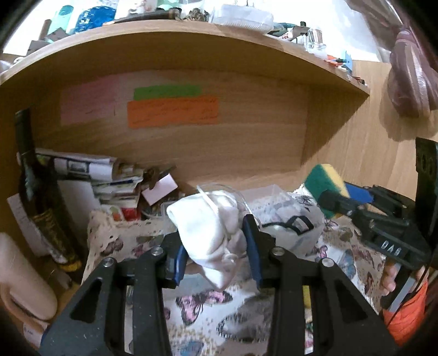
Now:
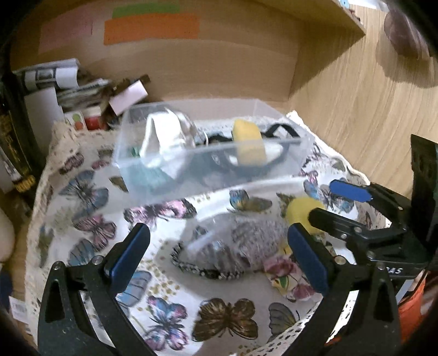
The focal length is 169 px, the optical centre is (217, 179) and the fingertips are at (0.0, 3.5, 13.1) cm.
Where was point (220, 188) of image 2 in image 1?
[249, 278]
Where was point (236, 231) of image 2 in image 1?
[263, 311]
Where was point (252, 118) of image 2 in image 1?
[271, 204]
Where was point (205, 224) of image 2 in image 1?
[240, 307]
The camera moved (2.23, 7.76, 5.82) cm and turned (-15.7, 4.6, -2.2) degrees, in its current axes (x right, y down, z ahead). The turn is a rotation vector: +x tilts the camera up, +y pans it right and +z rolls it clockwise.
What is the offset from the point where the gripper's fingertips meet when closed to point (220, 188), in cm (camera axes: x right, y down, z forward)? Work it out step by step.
In image 1: (249, 278)
Lens distortion: too large to triangulate
Estimated depth ~ 20.8 cm
Right of the camera = (x - centre x) * depth / focal length = (220 - 217) * 20.8 / 169 = 0.4 cm
Down from the camera = (y - centre y) * depth / focal length = (188 - 179) * 20.8 / 169 = 1.1 cm
Offset = (right, down, depth) - fingertips = (0.4, 1.1, 20.8) - (0.0, 3.5, 13.1) = (0.4, -2.4, 7.7) cm
Between the fingers? no
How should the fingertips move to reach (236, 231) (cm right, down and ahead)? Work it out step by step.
In image 1: (263, 311)
Lens distortion: too large to triangulate
Estimated depth ~ 17.2 cm
Right of the camera ~ 2.0 cm
Down from the camera ~ 5.5 cm
Offset = (right, down, depth) - fingertips = (2.0, 5.5, 17.2) - (0.0, 3.5, 13.1) = (2.0, 2.0, 4.1) cm
Between the fingers? no
